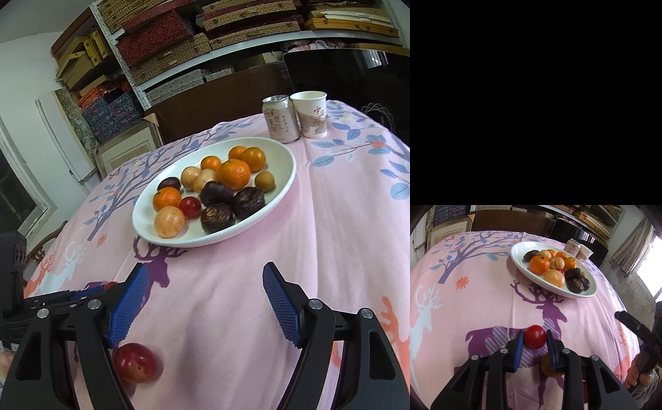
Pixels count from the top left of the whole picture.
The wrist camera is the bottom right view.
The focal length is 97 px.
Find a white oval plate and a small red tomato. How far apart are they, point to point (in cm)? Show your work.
White oval plate: at (520, 252), depth: about 23.0 cm
Small red tomato: at (535, 336), depth: about 11.0 cm
Gap in the image plane: about 19.0 cm
Depth gap = 23.0 - 11.0 = 12.0 cm
Total distance = sqrt(gap in the image plane^2 + depth gap^2) = sqrt(19.0^2 + 12.0^2) = 22.5 cm
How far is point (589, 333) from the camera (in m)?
0.172
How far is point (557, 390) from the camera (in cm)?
9.8
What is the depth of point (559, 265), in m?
0.222
